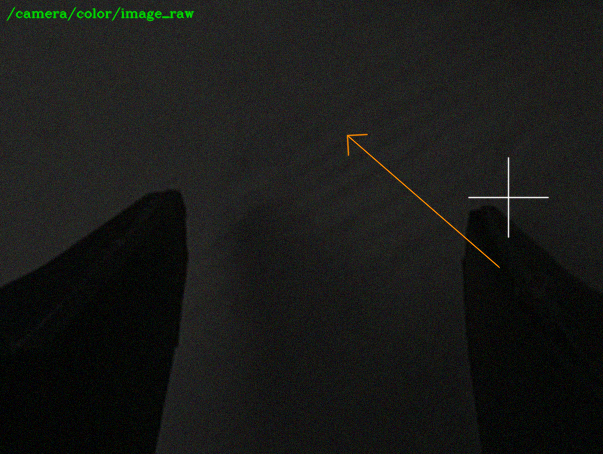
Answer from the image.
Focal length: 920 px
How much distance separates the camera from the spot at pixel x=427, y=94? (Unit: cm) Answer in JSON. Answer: {"estimate_cm": 16.9}
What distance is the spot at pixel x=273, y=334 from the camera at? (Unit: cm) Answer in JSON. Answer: {"estimate_cm": 17.4}
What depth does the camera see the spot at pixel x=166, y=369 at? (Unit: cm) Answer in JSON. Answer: {"estimate_cm": 14.9}
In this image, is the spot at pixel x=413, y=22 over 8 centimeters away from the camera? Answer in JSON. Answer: {"estimate": true}
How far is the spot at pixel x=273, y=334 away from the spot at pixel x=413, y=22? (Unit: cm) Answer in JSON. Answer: {"estimate_cm": 6.4}
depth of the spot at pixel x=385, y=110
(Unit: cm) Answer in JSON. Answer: {"estimate_cm": 17.1}
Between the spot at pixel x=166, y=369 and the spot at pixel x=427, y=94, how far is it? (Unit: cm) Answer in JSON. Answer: {"estimate_cm": 6.8}
